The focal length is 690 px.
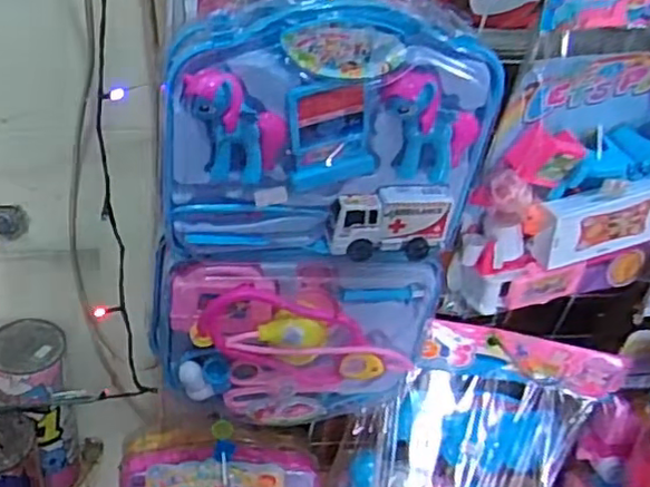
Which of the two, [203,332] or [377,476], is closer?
[203,332]

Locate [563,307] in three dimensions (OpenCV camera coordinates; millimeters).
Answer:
(232, 67, 763)

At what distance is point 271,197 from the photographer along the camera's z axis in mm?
467

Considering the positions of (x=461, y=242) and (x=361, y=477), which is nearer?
(x=461, y=242)

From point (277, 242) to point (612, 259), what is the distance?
0.272m

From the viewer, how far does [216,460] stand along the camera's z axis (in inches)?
26.24

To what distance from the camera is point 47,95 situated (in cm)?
72.3

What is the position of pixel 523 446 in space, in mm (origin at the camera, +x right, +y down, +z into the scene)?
(190, 203, 734)

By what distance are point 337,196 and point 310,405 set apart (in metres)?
0.211

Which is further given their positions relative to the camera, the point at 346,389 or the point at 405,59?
the point at 346,389

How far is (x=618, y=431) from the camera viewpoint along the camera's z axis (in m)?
0.728

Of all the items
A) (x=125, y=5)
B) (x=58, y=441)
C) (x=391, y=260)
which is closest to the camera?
(x=391, y=260)

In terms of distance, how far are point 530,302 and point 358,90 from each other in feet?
0.789

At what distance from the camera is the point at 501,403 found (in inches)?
28.19

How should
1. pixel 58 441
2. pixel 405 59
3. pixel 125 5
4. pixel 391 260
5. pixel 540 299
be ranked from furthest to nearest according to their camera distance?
pixel 58 441 > pixel 125 5 > pixel 540 299 > pixel 391 260 > pixel 405 59

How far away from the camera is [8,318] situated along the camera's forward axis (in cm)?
86.0

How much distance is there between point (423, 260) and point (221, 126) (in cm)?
19.1

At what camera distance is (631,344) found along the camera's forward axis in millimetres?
676

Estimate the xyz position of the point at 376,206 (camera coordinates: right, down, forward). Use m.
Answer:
(0.032, -0.024, 0.496)

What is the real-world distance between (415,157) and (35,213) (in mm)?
511

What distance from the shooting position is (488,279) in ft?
1.881

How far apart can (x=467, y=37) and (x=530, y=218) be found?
16.2 centimetres

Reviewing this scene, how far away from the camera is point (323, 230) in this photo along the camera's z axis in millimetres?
521
